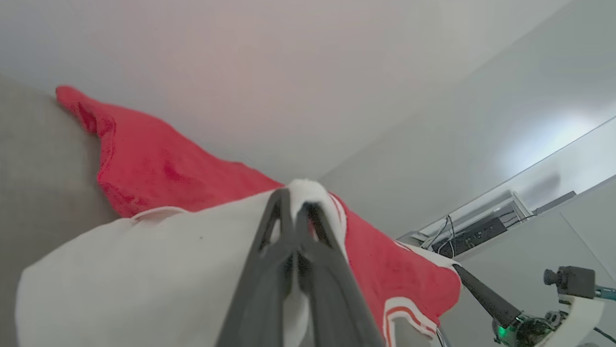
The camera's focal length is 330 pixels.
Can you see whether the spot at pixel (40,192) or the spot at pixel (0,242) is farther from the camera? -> The spot at pixel (40,192)
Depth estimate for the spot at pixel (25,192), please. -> 235 millimeters
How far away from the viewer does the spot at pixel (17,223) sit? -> 218 millimeters
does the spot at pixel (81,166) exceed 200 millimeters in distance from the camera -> Yes
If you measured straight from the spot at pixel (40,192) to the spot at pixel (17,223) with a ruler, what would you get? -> 33 millimeters
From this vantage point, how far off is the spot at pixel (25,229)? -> 219 millimeters
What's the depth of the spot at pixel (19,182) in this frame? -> 234 millimeters
